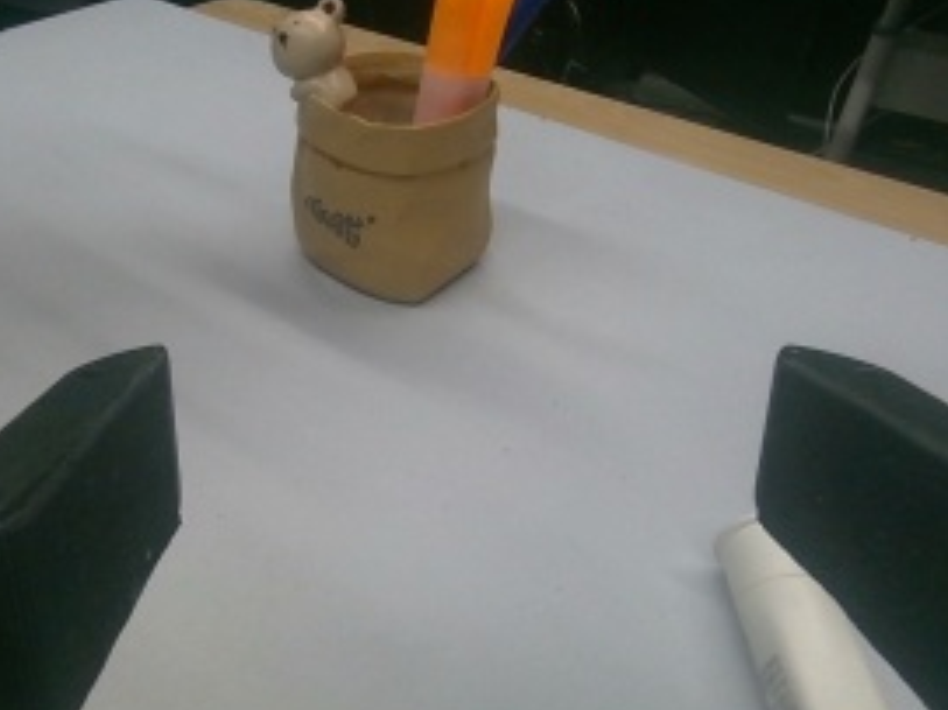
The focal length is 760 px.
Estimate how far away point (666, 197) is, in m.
0.377
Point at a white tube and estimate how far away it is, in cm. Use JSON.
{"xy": [823, 697], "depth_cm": 16.4}
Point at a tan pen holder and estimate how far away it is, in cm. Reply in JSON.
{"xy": [390, 180], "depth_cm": 27.2}
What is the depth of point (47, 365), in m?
0.280
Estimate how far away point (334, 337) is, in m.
0.293
